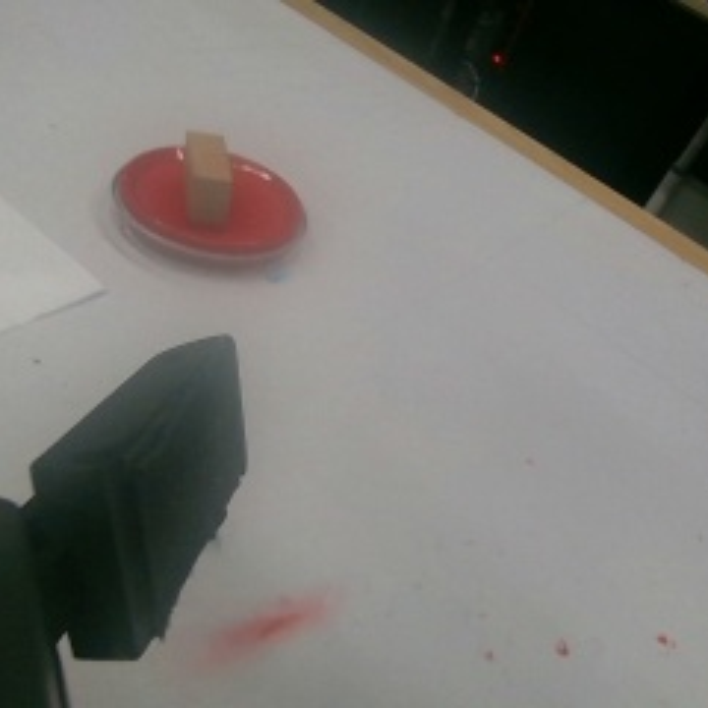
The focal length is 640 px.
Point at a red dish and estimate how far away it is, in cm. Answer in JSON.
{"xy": [269, 207], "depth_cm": 28.3}
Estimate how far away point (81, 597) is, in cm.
6.3
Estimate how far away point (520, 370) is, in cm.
28.7
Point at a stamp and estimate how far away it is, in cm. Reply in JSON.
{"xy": [207, 175], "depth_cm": 24.2}
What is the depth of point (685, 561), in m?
0.238
